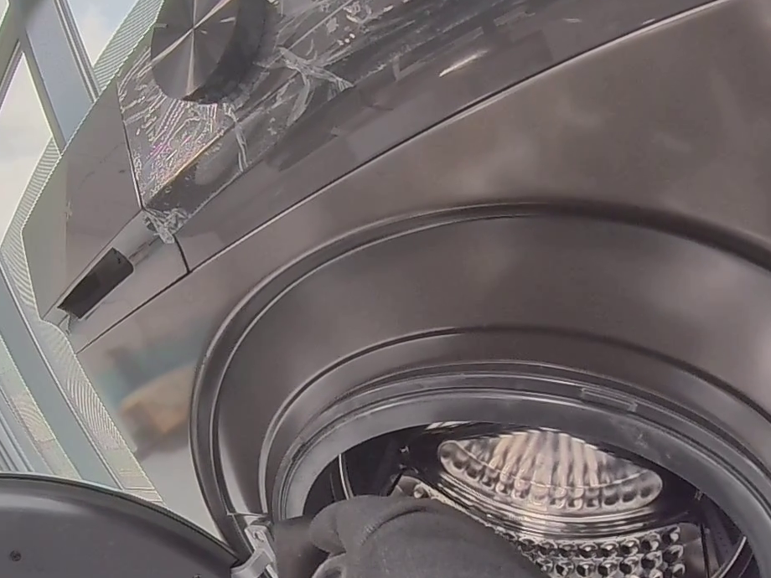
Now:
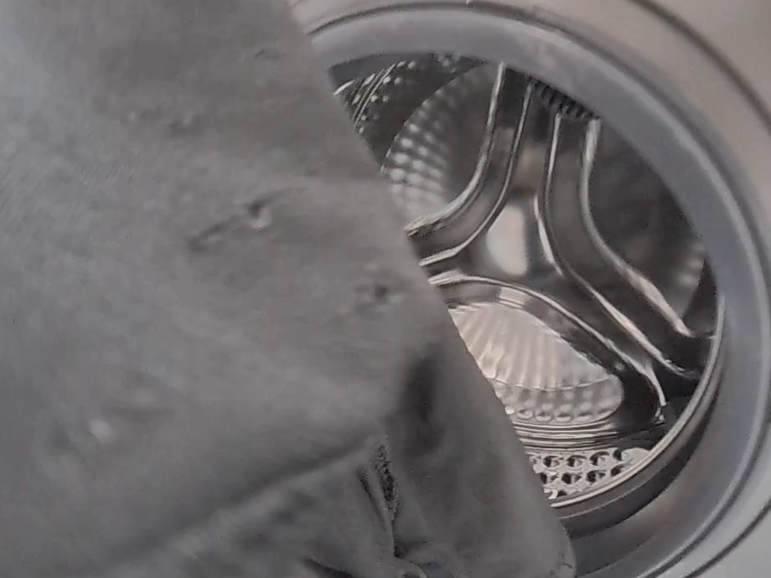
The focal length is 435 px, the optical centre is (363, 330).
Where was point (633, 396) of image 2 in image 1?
[670, 484]
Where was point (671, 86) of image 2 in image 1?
[729, 442]
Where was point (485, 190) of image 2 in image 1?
hidden
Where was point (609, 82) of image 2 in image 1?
[683, 449]
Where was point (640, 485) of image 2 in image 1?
out of view
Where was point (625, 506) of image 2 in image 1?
out of view
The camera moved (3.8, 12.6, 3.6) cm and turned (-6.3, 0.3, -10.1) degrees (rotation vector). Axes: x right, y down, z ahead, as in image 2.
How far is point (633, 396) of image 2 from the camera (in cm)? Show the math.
Same point in image 1: (670, 484)
Lens distortion: too large to triangulate
Estimated depth ≈ 43.0 cm
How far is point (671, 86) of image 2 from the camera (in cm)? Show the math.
Same point in image 1: (729, 442)
Lens distortion: too large to triangulate
Estimated depth ≈ 10.4 cm
